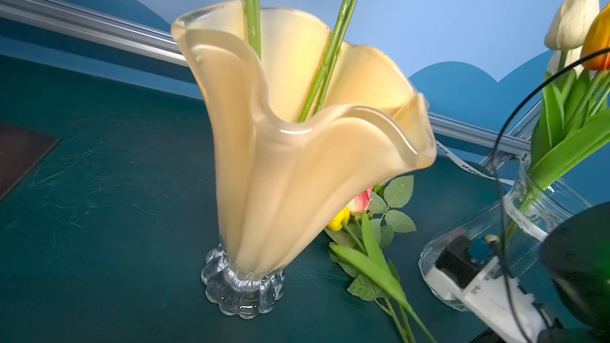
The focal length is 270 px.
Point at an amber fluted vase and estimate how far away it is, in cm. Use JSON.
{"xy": [293, 168], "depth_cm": 13.1}
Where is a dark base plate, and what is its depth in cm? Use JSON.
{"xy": [6, 147], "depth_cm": 28.7}
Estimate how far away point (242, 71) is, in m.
0.12
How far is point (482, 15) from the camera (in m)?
0.50
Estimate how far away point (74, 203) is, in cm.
27.7
